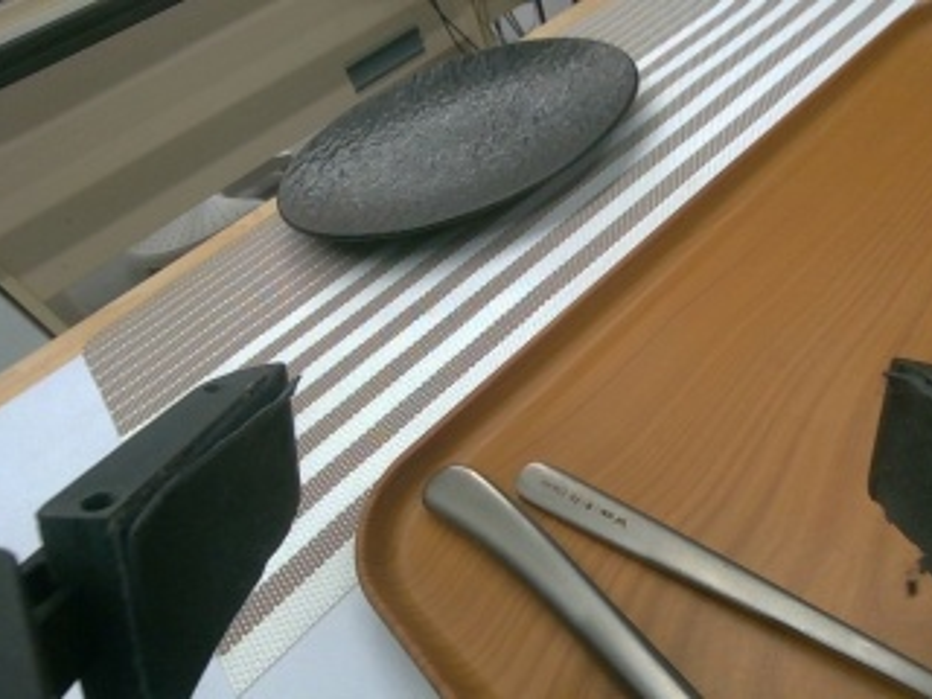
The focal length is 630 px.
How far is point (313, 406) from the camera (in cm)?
24.5
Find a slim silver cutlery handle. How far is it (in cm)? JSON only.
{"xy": [467, 502], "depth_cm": 18.0}
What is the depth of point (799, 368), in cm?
18.5
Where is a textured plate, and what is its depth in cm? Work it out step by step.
Position in the image: (449, 144)
Edge pixels: (280, 210), (632, 70)
Apparent span = sqrt((632 - 280)^2 + (210 - 70)^2) = 379 px
Real span ≈ 20.0 cm
Distance = focal length * real span / apparent span = 630 * 20.0 / 379 = 33.2 cm
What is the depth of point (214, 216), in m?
1.72
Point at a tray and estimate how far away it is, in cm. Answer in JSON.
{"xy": [913, 228], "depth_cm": 21.2}
